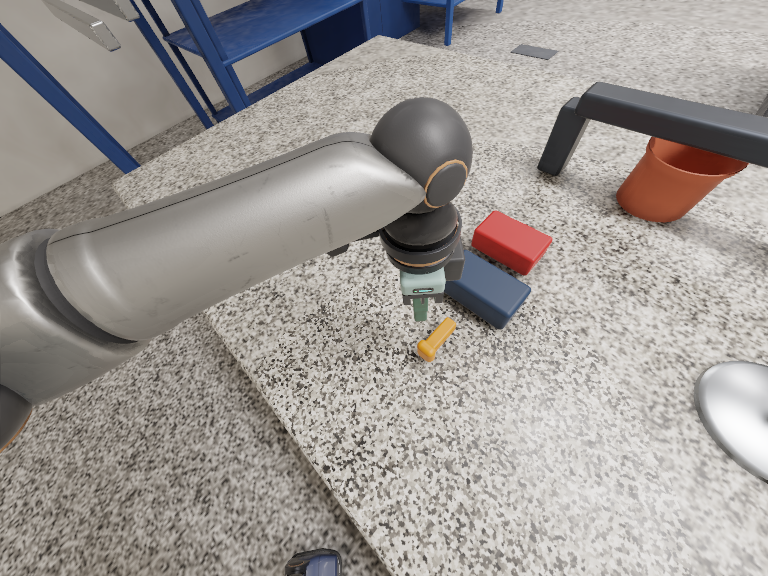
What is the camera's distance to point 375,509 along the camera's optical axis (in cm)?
35.5

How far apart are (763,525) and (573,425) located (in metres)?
0.195

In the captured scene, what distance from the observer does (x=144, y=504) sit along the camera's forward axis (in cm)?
112.8

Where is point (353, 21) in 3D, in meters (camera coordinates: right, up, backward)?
(-0.221, 1.929, -1.972)

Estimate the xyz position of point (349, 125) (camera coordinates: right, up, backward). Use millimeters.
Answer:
(-106, 501, -840)

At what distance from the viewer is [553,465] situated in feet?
1.169

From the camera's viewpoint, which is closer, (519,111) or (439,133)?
(439,133)

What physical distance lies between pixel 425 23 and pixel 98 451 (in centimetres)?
499.6

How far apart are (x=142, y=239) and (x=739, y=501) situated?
62.2 cm

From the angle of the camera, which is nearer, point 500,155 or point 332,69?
point 500,155

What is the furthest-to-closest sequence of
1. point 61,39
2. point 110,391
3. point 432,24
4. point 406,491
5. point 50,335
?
point 432,24
point 61,39
point 110,391
point 406,491
point 50,335

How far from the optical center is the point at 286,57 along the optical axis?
126.28 inches

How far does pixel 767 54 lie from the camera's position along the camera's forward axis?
87.25 inches

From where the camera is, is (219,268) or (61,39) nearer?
(219,268)

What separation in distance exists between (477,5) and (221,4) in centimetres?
308.1

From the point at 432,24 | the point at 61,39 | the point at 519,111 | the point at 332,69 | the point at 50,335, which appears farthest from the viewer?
the point at 432,24

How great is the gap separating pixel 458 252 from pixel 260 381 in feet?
1.302

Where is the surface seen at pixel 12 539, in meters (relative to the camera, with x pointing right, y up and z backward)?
(-1.528, -1.035, -1.121)

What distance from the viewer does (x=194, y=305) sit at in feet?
0.469

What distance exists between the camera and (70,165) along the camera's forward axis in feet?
8.098

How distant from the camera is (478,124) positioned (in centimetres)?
76.1

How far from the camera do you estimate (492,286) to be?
0.433 meters

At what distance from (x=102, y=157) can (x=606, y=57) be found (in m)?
4.787
